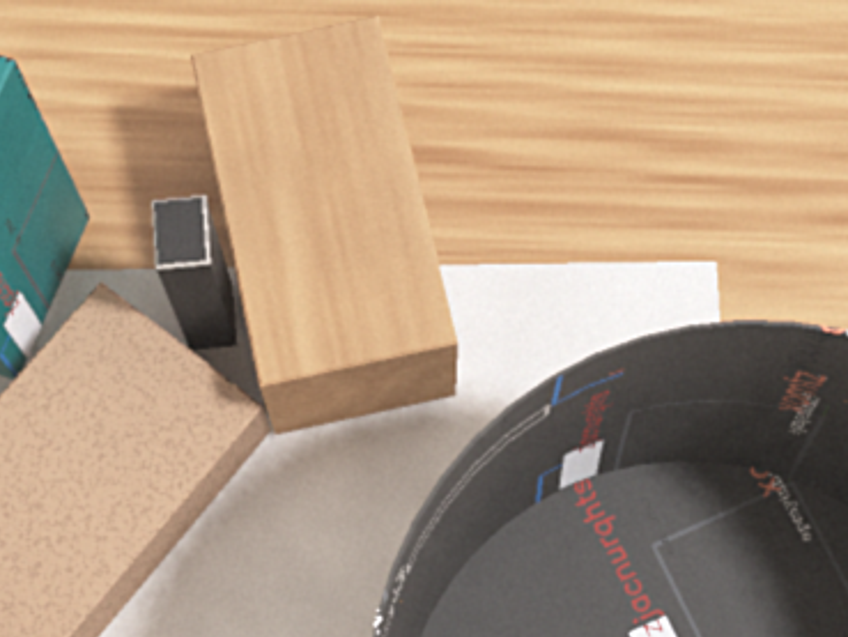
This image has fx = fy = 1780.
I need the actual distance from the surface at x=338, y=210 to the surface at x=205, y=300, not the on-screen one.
~4 centimetres.

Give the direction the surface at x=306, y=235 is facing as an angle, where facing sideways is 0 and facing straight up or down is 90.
~90°.

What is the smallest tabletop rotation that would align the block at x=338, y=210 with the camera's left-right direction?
~77°.

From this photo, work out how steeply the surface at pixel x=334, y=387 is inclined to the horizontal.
~90°.

